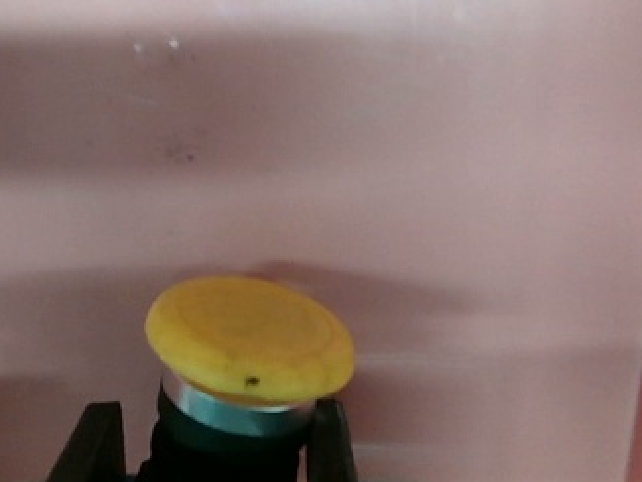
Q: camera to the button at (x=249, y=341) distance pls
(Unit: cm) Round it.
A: about 14 centimetres
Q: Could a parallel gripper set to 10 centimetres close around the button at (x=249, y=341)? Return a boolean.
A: true
